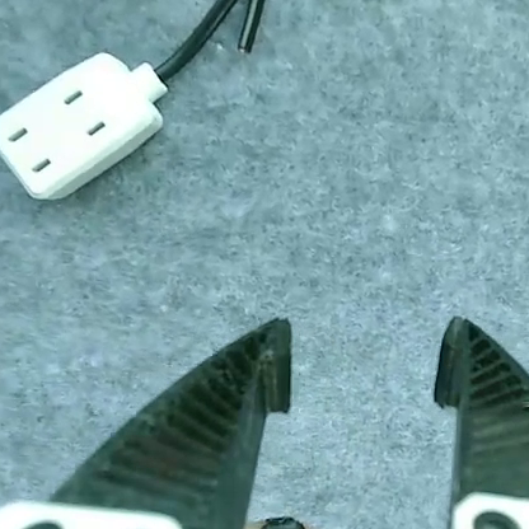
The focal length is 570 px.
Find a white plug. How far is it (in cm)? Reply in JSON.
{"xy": [94, 113], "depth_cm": 18.9}
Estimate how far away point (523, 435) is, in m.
0.092
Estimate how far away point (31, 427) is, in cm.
22.6
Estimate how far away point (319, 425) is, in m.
0.234
